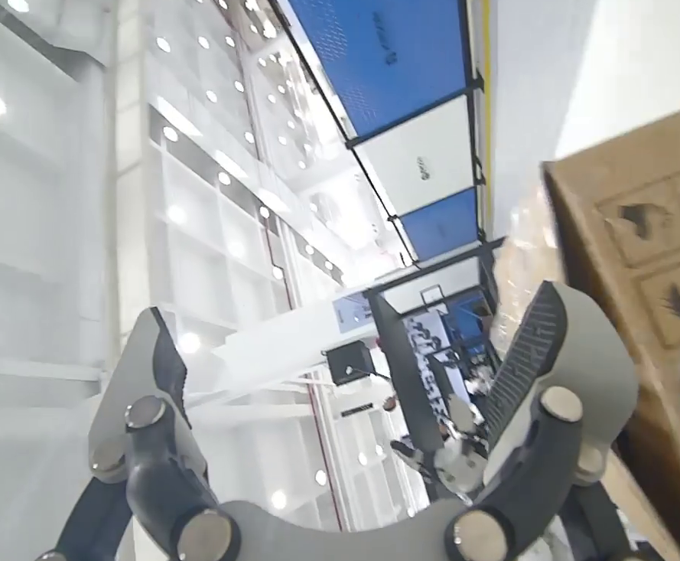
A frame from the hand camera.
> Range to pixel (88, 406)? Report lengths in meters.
3.48
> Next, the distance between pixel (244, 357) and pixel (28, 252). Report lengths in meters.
2.36
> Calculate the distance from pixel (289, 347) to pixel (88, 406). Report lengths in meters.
1.92
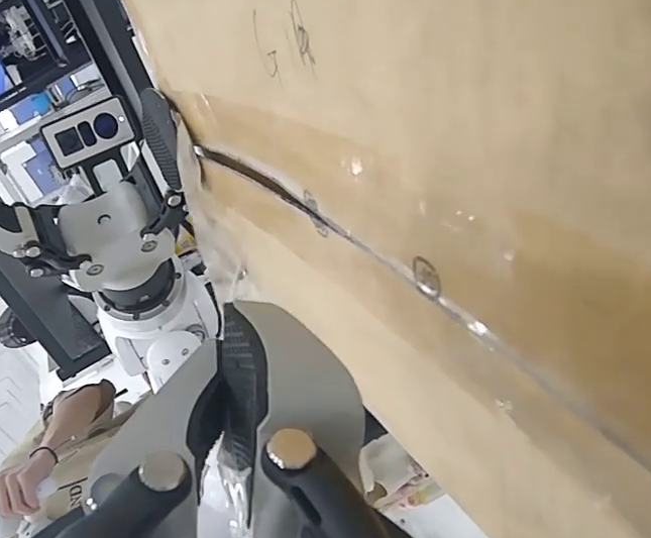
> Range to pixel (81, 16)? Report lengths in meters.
0.84
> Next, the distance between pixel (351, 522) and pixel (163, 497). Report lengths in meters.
0.03
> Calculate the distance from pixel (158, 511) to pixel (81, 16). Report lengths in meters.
1.00
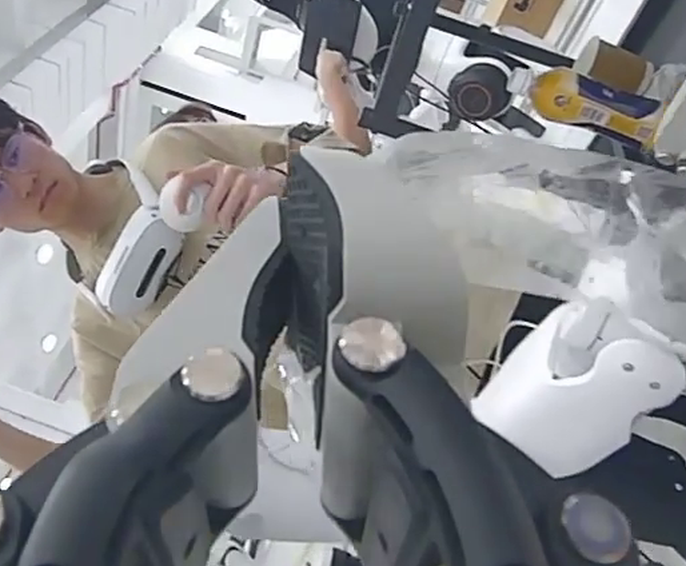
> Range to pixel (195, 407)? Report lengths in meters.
0.08
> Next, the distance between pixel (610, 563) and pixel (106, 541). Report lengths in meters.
0.05
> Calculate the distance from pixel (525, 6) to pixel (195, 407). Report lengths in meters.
1.75
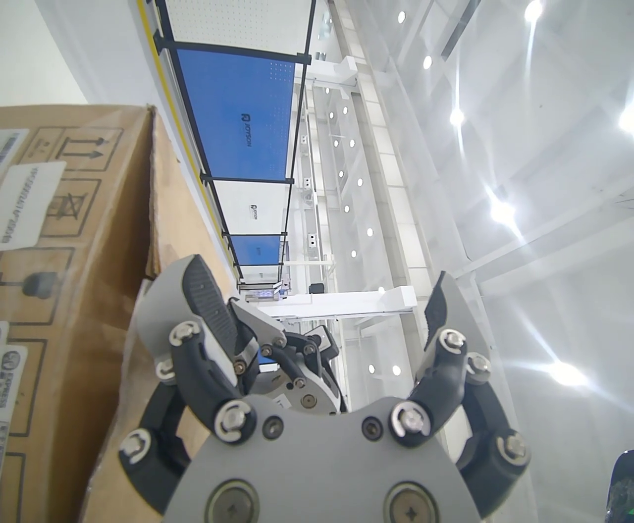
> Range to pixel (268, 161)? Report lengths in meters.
2.78
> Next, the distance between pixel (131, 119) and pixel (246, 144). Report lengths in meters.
2.78
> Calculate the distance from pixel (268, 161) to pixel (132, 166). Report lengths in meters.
2.94
